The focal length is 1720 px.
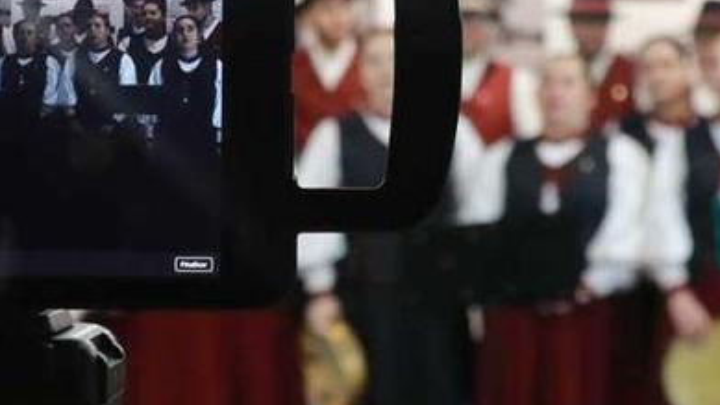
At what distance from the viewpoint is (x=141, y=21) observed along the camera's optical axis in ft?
3.41

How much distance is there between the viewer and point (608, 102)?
4.71 metres

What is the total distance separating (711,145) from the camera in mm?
4594

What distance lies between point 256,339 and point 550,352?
0.80m

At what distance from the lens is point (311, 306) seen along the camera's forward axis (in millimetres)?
4770

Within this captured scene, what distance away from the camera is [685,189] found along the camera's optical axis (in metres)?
4.62

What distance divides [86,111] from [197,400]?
12.4 ft

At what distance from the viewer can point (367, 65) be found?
4.63 meters

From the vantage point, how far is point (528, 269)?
4.68m

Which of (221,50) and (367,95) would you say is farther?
(367,95)

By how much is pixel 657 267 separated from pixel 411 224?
3688 mm

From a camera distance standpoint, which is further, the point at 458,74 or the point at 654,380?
the point at 654,380

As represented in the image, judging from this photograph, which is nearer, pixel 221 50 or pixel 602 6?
pixel 221 50

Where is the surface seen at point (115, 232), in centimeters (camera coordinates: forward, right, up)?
(104, -15, -2)

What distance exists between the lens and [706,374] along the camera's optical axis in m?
4.61

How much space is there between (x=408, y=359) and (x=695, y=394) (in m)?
0.78

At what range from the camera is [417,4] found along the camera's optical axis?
997 millimetres

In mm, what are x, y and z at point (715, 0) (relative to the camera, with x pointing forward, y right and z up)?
(4864, 1000, 568)

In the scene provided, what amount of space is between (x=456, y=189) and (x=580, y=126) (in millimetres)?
378

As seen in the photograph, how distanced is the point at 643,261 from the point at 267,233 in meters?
3.73

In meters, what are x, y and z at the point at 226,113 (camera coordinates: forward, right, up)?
(1.03, -0.08, 0.05)
